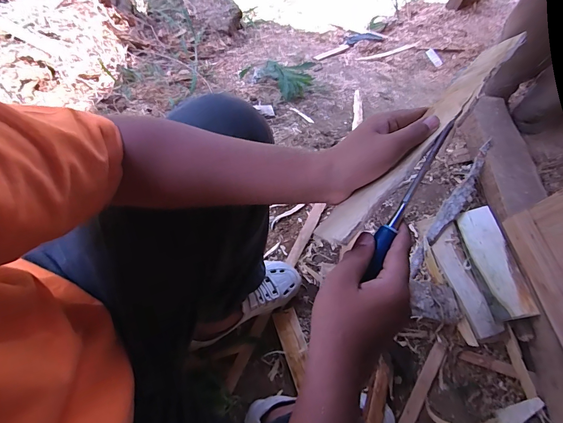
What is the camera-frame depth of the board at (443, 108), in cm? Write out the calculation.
Edges: (521, 33), (327, 241)
True size across the line of sight: about 30.3 cm
Size in pixels = sqrt((521 - 327)^2 + (241 - 33)^2) = 284 px
Focal length: about 330 px
Distance = focal length * true size / size in pixels = 330 * 30.3 / 284 = 35.2 cm
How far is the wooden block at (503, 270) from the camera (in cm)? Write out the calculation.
Edges: (468, 210), (519, 319)
True size across the line of sight: about 27.6 cm
Size in pixels = sqrt((519 - 468)^2 + (319 - 210)^2) = 120 px
Distance = focal length * true size / size in pixels = 330 * 27.6 / 120 = 75.9 cm
